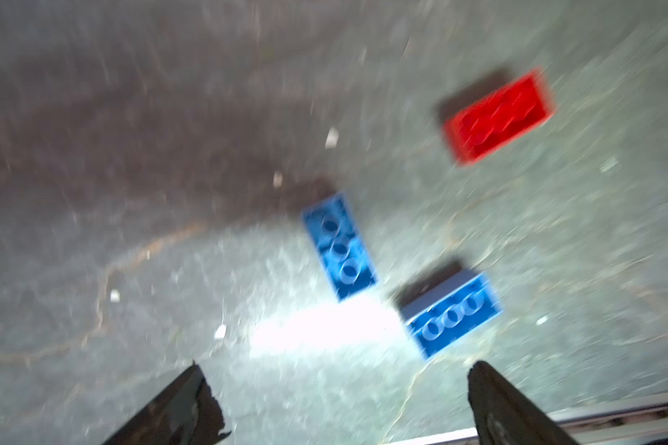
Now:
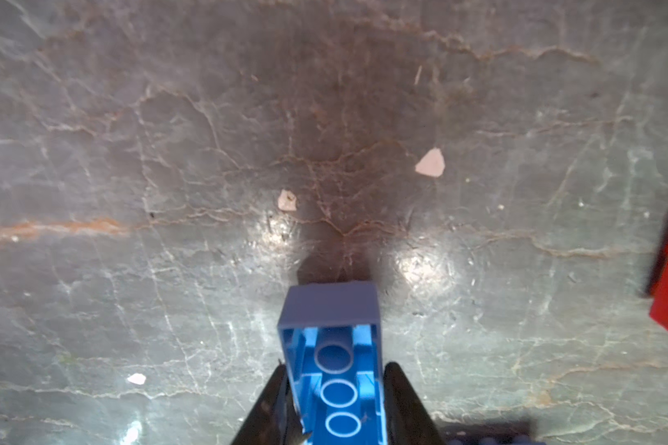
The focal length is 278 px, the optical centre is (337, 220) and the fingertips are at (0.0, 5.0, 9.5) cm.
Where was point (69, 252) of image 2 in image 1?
[177, 251]
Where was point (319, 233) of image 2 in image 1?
[296, 190]
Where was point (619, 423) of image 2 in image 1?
[503, 240]
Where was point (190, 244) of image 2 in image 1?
[238, 220]
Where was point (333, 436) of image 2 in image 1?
[346, 284]
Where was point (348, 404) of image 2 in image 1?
[346, 256]
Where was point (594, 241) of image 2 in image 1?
[416, 144]
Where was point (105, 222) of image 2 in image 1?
[194, 223]
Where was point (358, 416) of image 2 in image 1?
[354, 264]
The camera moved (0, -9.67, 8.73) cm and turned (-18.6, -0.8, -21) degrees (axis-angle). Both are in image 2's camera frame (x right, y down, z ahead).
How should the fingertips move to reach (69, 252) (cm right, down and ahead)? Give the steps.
Same point in image 1: (177, 251)
Lens distortion: small
Corrected for the turn = (177, 251) rotated by (18.6, 0.8, 21) degrees = (190, 100)
Parallax in y = 100 − 252 = -152 px
Pixels from centre = 100 − 220 = -120 px
Depth = (focal length × move down − pixels from centre × move ahead) / parallax = (278 × (-9.67) − (-120) × 8.73) / (-152) = (-2688.26 − (-1047.6)) / (-152) = -1640.66 / (-152) = 10.8 cm
Right of the camera = (x − centre x) × depth / focal length = (69 − 337) × 10.8 / 278 = -10.4 cm
Down from the camera = (y − centre y) × depth / focal length = (252 − 220) × 10.8 / 278 = 1.2 cm
From the fingertips = (right, down, depth) − fingertips = (-10.4, 1.2, 10.8) − (0.0, 5.0, 9.5) = (-10.4, -3.8, 1.3) cm
Would the fingertips close on that exact spot? no
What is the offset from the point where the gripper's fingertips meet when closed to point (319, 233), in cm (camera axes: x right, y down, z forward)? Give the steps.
Same point in image 1: (296, 190)
Lens distortion: small
Corrected for the turn = (296, 190) rotated by (18.6, 0.8, 21) degrees = (328, 80)
Parallax in y = 80 − 233 = -153 px
Pixels from centre = 80 − 220 = -140 px
Depth = (focal length × move down − pixels from centre × move ahead) / parallax = (278 × (-9.67) − (-140) × 8.73) / (-153) = (-2688.26 − (-1222.2)) / (-153) = -1466.06 / (-153) = 9.6 cm
Right of the camera = (x − centre x) × depth / focal length = (319 − 337) × 9.6 / 278 = -0.6 cm
Down from the camera = (y − centre y) × depth / focal length = (233 − 220) × 9.6 / 278 = 0.4 cm
From the fingertips = (right, down, depth) − fingertips = (-0.6, 0.4, 9.6) − (0.0, 5.0, 9.5) = (-0.6, -4.6, 0.1) cm
Would the fingertips close on that exact spot? no
